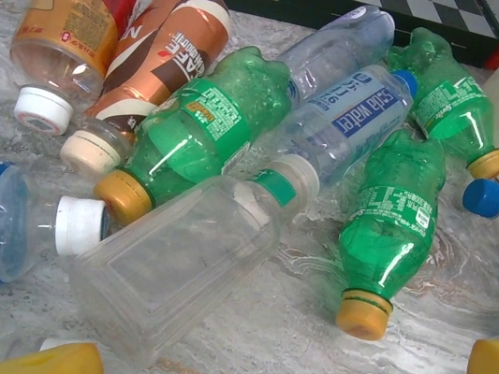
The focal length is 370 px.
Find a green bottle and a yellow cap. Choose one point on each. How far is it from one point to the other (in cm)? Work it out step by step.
Green bottle: pixel (387, 237), depth ~ 22.8 cm
Yellow cap: pixel (363, 313), depth ~ 21.3 cm
Difference in the image plane ~ 4.7 cm
Depth difference = 22.8 - 21.3 = 1.5 cm
Total distance = sqrt(difference in the image plane**2 + depth difference**2) = sqrt(4.7**2 + 1.5**2) = 4.9 cm
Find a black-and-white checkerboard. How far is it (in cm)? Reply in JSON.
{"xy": [462, 14], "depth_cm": 43.5}
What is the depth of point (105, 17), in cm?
24.3
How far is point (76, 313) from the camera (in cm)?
20.4
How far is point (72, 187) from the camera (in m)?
0.236
